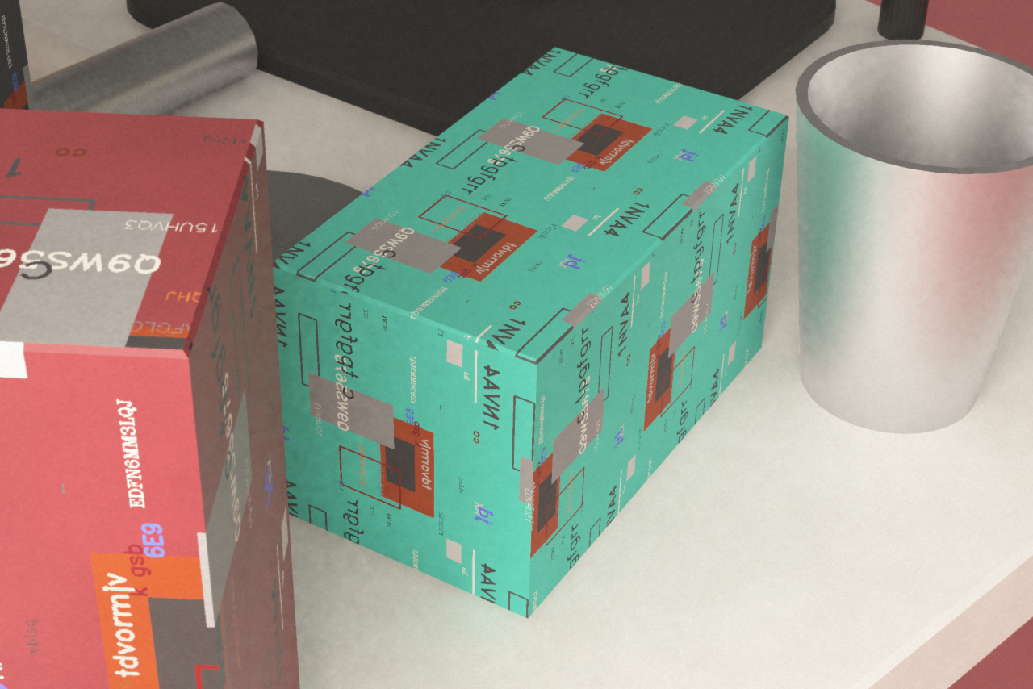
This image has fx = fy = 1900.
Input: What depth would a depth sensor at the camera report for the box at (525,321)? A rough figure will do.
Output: 0.40 m
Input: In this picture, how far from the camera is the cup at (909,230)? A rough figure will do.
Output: 0.45 m
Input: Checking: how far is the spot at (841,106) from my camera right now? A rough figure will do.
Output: 0.49 m
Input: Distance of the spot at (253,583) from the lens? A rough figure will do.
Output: 0.30 m
